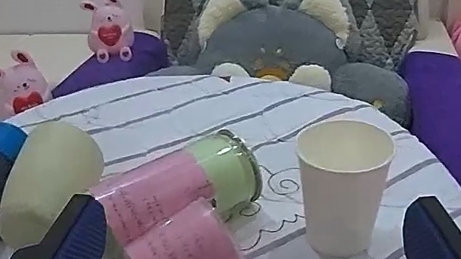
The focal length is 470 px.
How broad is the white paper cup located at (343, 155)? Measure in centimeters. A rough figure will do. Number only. 6
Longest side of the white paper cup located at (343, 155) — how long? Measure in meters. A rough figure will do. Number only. 0.10
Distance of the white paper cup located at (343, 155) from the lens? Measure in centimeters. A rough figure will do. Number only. 34
